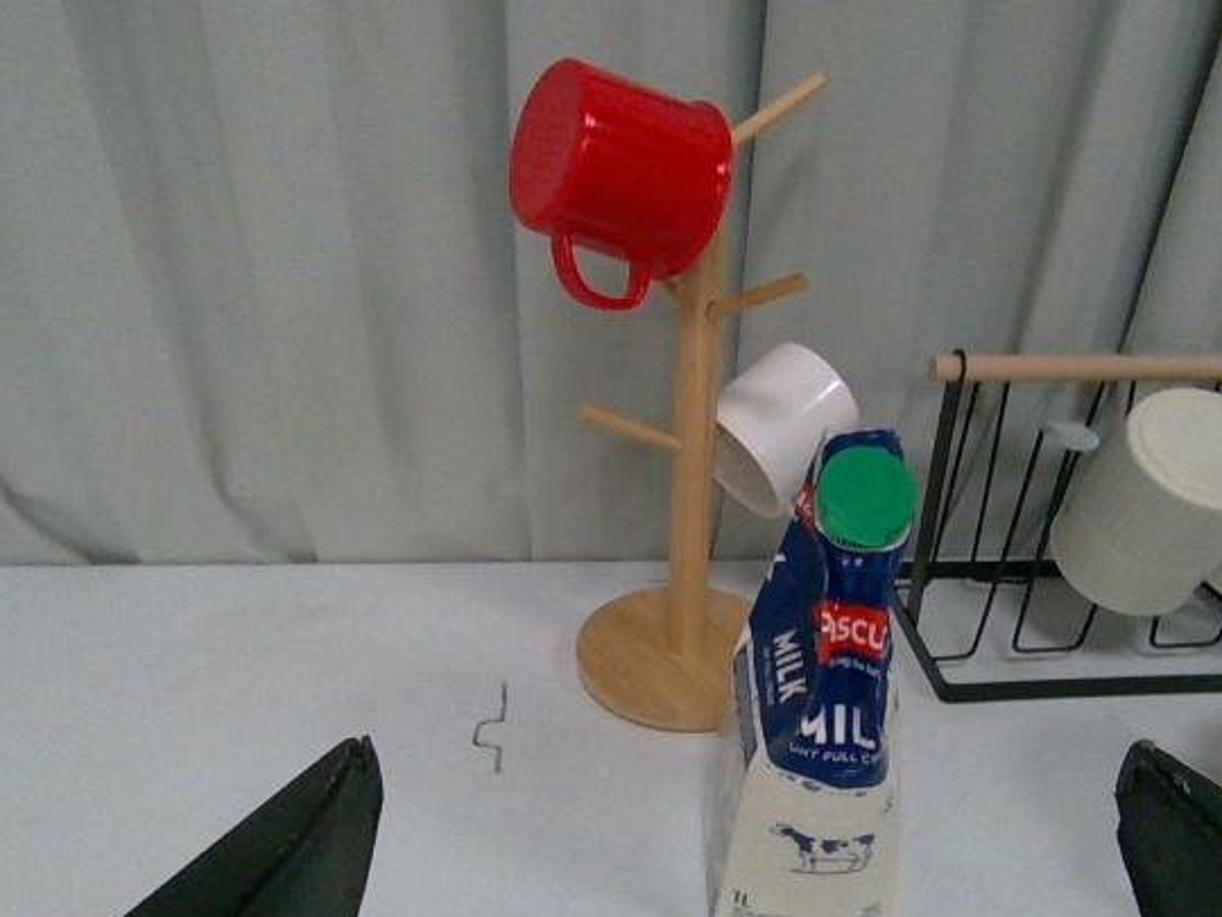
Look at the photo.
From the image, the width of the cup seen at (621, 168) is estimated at 0.088 m.
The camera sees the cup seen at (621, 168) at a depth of 0.335 m.
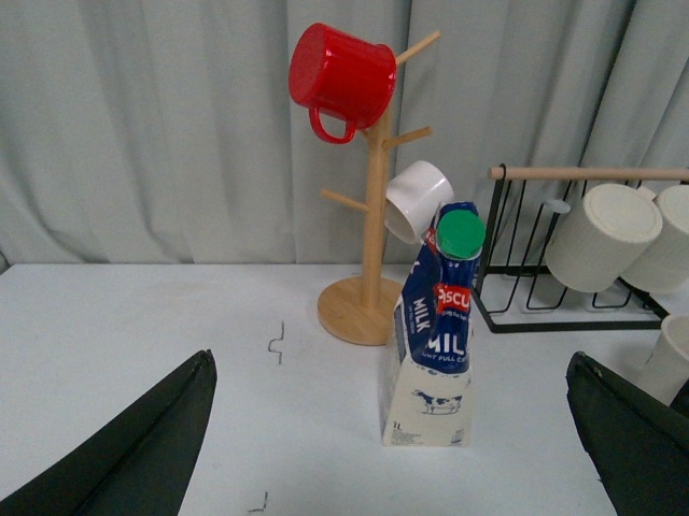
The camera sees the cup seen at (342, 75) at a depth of 0.332 m.
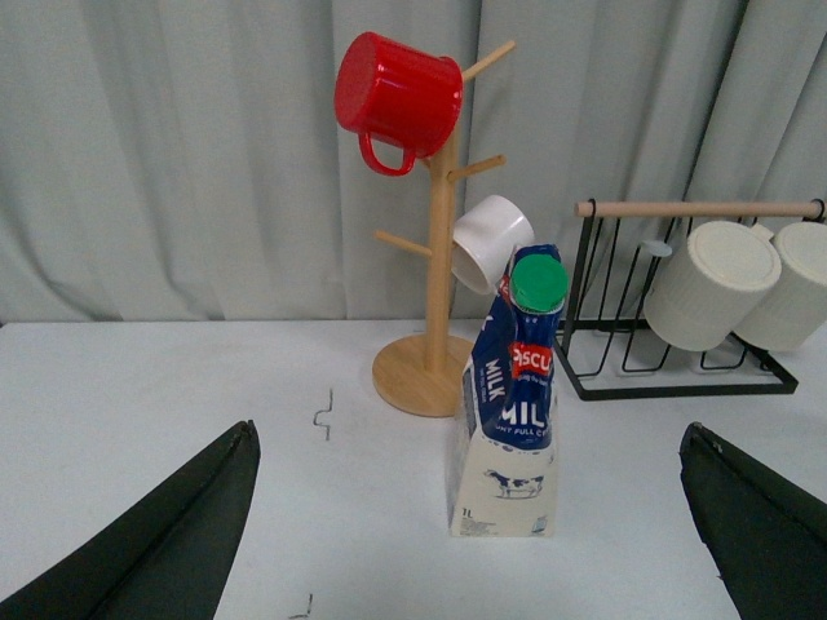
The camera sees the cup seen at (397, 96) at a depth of 0.334 m.
